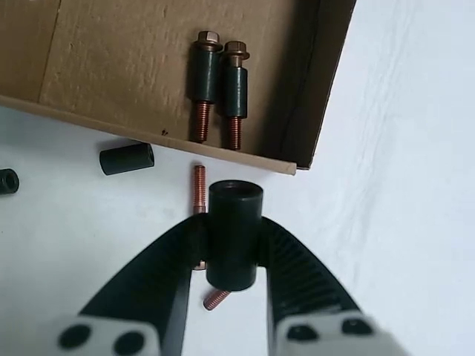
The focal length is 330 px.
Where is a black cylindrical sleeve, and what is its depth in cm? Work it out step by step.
Position in the image: (235, 208)
Endpoints: (208, 235), (258, 237)
Size in the image = sqrt((258 - 208)**2 + (237 - 235)**2) = 50 px
True size ~ 1.9 cm
Depth = focal length * true size / size in the image = 330 * 1.9 / 50 = 12.5 cm
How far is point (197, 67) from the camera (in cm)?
22.8
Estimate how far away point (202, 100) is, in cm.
22.9
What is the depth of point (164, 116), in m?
0.240
